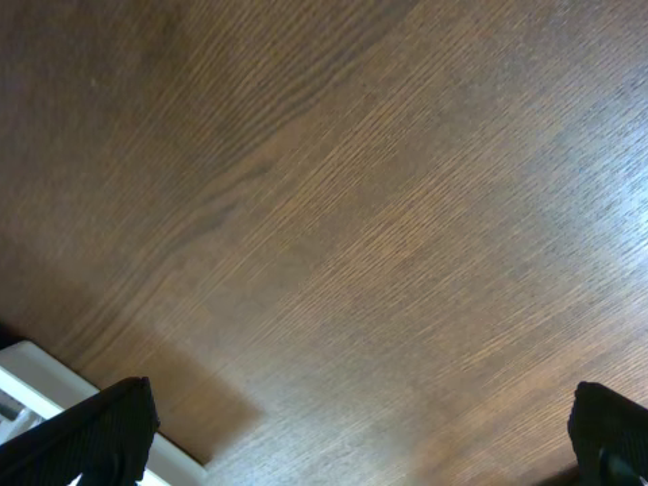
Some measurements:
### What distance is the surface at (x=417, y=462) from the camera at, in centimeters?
~34.0 centimeters

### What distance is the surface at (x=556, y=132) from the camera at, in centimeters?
~22.7 centimeters

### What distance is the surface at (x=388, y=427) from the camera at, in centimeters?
~33.1 centimeters

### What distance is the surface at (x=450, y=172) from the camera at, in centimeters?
~24.6 centimeters

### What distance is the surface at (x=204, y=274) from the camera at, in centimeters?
~30.6 centimeters

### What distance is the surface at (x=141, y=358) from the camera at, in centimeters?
~34.8 centimeters

